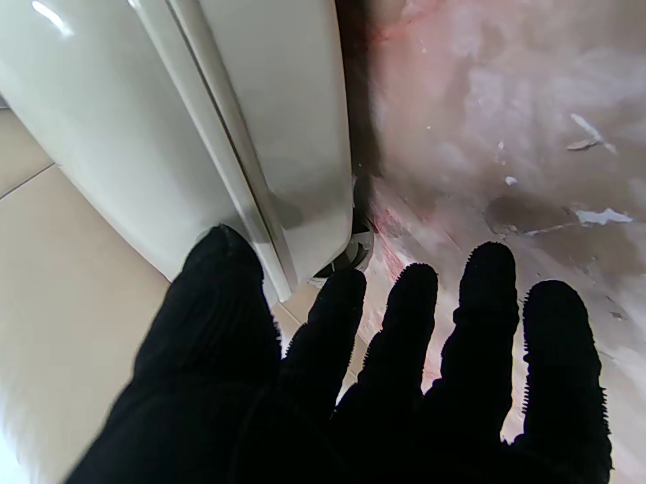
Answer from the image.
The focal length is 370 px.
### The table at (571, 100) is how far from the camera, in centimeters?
about 9.3 centimeters

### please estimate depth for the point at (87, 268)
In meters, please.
about 0.458 meters

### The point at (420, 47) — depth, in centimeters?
about 12.3 centimeters

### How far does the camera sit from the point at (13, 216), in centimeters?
about 50.2 centimeters

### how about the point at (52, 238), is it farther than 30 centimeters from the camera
yes

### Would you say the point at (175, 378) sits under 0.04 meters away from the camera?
no

